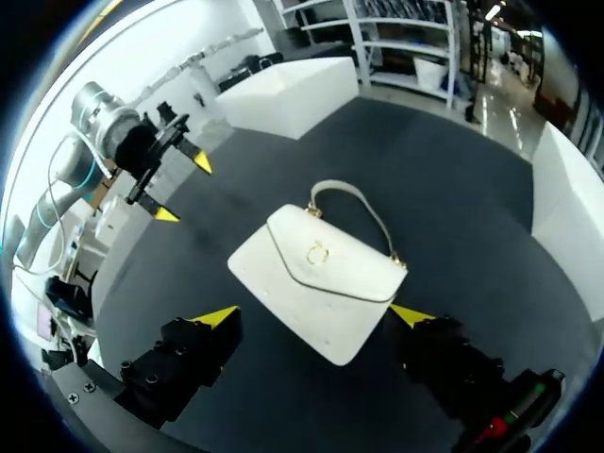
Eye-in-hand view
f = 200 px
### Estimate the distance between the camera and the point at 446,253. Answer in centimeters. Answer in JSON.
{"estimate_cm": 24.6}

### Is the point at 287,234 nearer the camera than the point at 212,251, or is it the reverse? Answer in JSON.
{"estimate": "point at 287,234"}

### Can you tell how far the point at 281,123 is from the camera (centimeters)? Answer in JSON.
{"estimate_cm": 44.3}

### Camera distance of the point at 280,159 (centimeters)? Answer in JSON.
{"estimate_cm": 44.0}

### The point at 312,195 — depth (centimeters)? Answer in JSON.
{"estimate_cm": 34.8}

### In this picture, how far from the camera is the point at 413,306 (centimeters)? Answer in JSON.
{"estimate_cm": 22.6}

### Between the point at 280,159 and the point at 287,234, what's the distance (centimeters)? Answer in JSON.
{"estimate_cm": 25.4}

